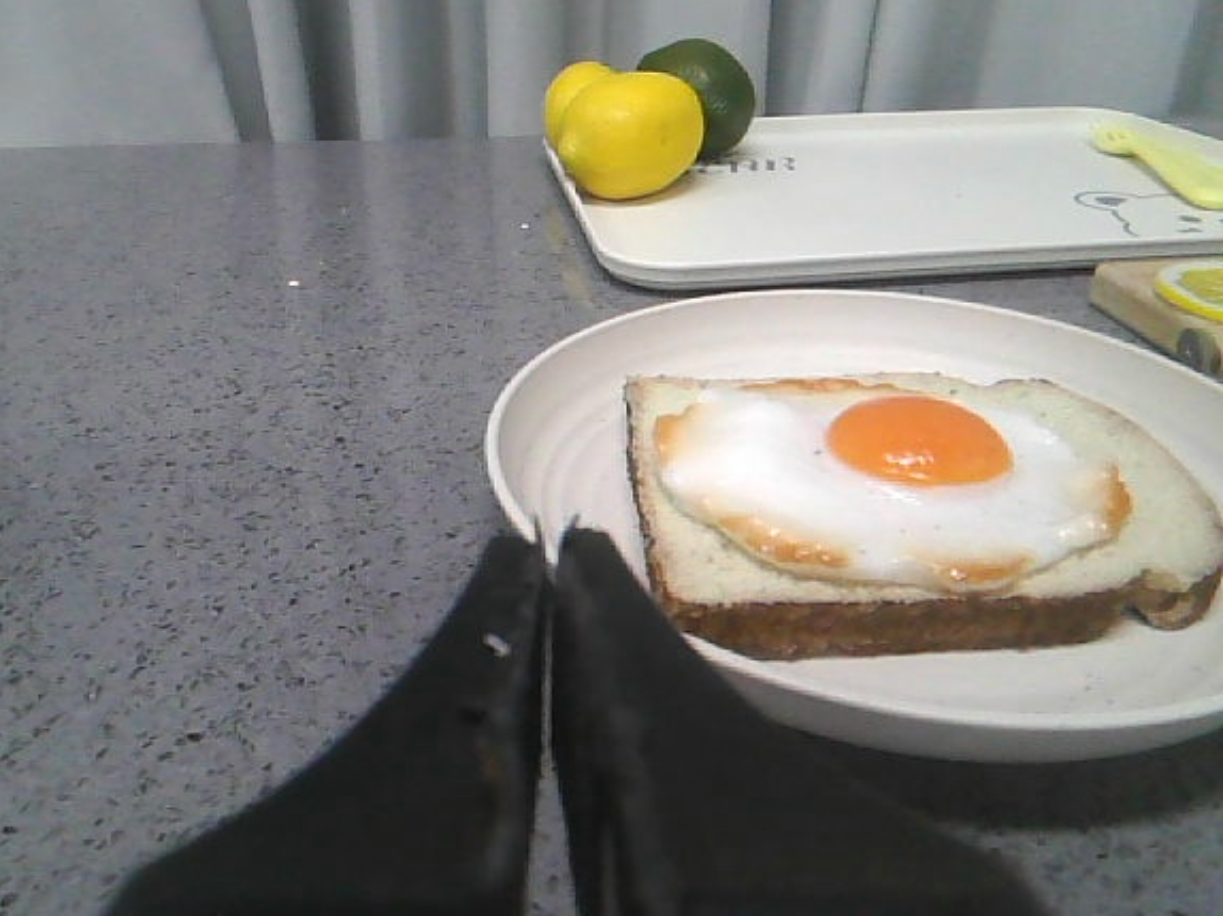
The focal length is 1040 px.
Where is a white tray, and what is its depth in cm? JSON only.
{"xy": [842, 197], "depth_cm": 53.8}
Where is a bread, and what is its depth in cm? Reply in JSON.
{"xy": [723, 595], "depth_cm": 21.5}
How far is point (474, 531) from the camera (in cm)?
26.8
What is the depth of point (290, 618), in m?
0.24
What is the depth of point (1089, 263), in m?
0.44
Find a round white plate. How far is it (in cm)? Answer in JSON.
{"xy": [1134, 691], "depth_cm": 20.7}
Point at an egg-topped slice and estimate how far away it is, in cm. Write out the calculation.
Pixel: (846, 480)
Edges: (660, 458), (1125, 514)
Size in the image = √((1125 - 660)² + (514 - 458)²) = 468 px
Physical size ≈ 10.3 cm
Distance from the camera = focal length × physical size / size in the image = 1040 × 10.3 / 468 = 22.9 cm
